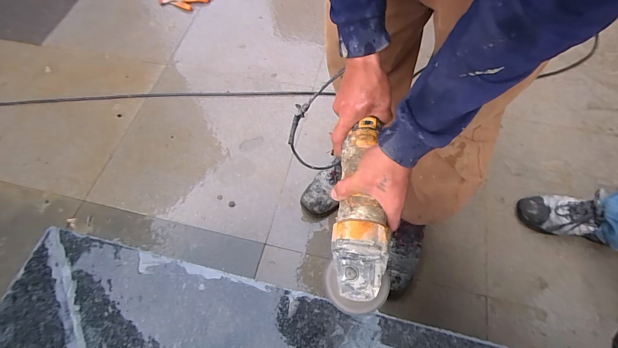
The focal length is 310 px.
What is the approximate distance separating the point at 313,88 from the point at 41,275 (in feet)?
3.018

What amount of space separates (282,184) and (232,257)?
0.260 m

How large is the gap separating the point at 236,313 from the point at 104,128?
96.9cm

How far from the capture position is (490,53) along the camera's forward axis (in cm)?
29.2

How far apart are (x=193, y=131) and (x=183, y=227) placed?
34.9cm

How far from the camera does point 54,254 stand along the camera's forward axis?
486 millimetres

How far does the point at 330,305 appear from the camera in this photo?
435 mm

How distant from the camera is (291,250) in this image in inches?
34.67

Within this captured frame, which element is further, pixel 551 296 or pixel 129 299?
pixel 551 296

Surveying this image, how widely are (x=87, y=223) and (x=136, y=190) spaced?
0.582 feet

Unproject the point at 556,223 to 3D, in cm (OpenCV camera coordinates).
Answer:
(65.6, 13.0, 82.5)

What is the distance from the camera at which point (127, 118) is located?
1111mm

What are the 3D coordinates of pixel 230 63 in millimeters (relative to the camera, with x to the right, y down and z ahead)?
(-301, -422, 1193)

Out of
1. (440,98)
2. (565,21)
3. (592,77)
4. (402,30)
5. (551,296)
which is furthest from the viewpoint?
(592,77)

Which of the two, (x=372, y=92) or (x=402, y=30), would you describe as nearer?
(x=372, y=92)

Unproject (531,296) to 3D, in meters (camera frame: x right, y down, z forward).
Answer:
(0.566, 0.312, 0.793)

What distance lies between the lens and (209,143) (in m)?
1.050

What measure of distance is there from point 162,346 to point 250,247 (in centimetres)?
46.9

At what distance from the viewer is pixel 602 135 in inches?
39.55

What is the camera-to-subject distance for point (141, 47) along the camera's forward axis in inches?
49.54

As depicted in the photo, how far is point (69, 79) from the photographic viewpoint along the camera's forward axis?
1.172m

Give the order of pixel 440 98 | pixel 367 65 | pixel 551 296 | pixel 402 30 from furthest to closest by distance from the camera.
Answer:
1. pixel 551 296
2. pixel 402 30
3. pixel 367 65
4. pixel 440 98

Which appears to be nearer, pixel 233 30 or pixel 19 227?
pixel 19 227
